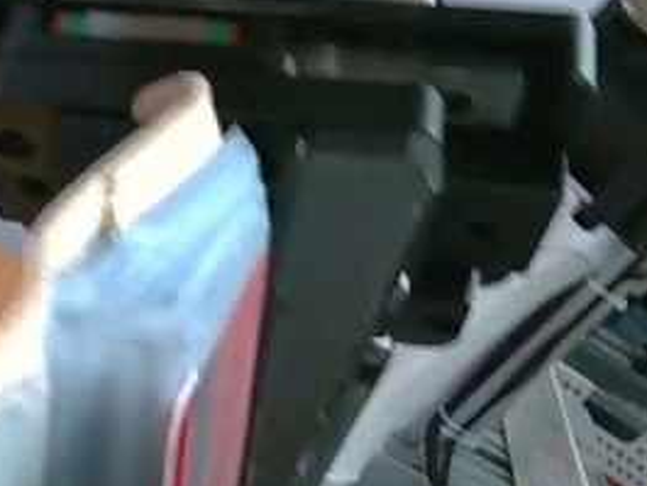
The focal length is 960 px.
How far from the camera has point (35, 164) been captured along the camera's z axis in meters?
0.151

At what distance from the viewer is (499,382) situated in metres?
0.865

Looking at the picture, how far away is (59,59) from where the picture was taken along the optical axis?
0.474ft

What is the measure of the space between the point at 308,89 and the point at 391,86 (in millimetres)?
12

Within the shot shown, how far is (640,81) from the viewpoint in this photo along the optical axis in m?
0.440

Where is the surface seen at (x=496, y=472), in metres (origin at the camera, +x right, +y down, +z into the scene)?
(0.169, 0.228, 0.963)

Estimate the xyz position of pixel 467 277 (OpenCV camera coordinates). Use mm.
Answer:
(26, 7, 185)

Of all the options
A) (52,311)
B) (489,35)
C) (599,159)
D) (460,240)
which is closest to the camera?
(52,311)

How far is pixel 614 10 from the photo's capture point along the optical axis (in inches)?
17.51

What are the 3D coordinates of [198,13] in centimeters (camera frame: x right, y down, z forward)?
(-1.9, -3.5, 14.9)

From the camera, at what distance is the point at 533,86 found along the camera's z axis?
0.512 ft

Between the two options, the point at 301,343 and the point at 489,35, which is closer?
the point at 301,343

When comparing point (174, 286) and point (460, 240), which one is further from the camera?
point (460, 240)

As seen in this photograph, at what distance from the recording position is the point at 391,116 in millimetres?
142

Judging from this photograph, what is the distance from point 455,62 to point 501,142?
18 millimetres

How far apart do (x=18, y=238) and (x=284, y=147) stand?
680 millimetres

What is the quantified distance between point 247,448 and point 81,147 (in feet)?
0.173

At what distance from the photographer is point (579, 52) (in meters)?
0.153

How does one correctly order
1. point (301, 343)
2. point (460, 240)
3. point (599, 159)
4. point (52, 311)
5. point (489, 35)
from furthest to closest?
point (599, 159)
point (460, 240)
point (489, 35)
point (301, 343)
point (52, 311)

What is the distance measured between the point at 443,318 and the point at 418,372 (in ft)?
1.034

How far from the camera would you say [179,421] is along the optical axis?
0.263ft

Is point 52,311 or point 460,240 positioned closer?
point 52,311
